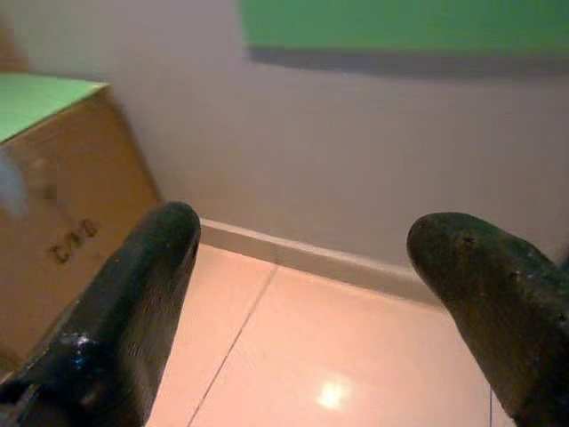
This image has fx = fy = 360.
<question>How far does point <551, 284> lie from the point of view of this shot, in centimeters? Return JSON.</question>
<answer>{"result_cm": 6.2}</answer>
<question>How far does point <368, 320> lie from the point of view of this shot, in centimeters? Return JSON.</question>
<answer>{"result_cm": 81.6}</answer>
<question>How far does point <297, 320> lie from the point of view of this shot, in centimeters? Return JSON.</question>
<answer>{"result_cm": 83.7}</answer>
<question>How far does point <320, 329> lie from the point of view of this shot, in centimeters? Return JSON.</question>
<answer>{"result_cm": 81.7}</answer>
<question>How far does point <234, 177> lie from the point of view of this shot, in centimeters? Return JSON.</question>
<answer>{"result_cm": 85.6}</answer>
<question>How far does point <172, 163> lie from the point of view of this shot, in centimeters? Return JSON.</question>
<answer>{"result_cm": 90.7}</answer>
